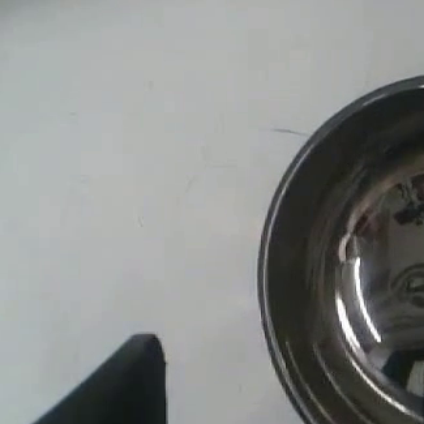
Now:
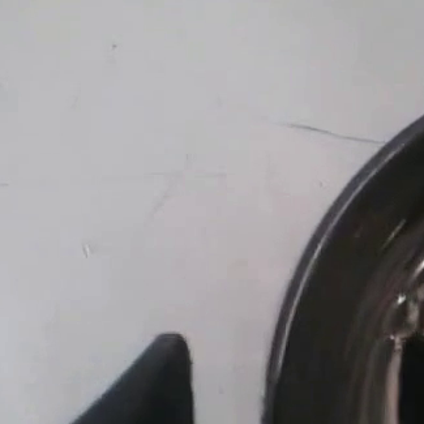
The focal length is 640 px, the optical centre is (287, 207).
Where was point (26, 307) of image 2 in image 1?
[102, 262]
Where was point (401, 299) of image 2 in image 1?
[339, 226]
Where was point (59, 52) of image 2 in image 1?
[111, 92]
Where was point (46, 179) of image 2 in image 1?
[108, 177]
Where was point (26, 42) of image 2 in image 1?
[89, 87]
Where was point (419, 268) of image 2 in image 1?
[349, 206]
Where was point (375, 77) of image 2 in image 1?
[328, 93]
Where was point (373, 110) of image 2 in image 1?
[328, 116]
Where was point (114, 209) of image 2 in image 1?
[155, 194]
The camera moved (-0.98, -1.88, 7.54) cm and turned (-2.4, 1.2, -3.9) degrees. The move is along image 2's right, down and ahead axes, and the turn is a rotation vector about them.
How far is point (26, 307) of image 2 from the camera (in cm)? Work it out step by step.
Same point in image 1: (102, 262)
Lens distortion: small
Without the rotation = (102, 262) rotated by (2.4, -1.2, 3.9) degrees = (85, 222)
Disparity in y = 222 - 307 = -85 px
Pixels from centre = 222 - 207 = 15 px
Depth = (focal length * move down - pixels from centre * move ahead) / disparity = (640 * (-1.88) - 15 * 7.54) / (-85) = (-1203.2 - 113.1) / (-85) = -1316.3 / (-85) = 15.5 cm
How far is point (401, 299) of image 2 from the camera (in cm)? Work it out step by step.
Same point in image 1: (339, 226)
Lens distortion: small
Without the rotation = (339, 226) rotated by (2.4, -1.2, 3.9) degrees = (325, 202)
Disparity in y = 202 - 299 = -97 px
Pixels from centre = 202 - 207 = -5 px
Depth = (focal length * move down - pixels from centre * move ahead) / disparity = (640 * (-1.88) - (-5) * 7.54) / (-97) = (-1203.2 - (-37.7)) / (-97) = -1165.5 / (-97) = 12.0 cm
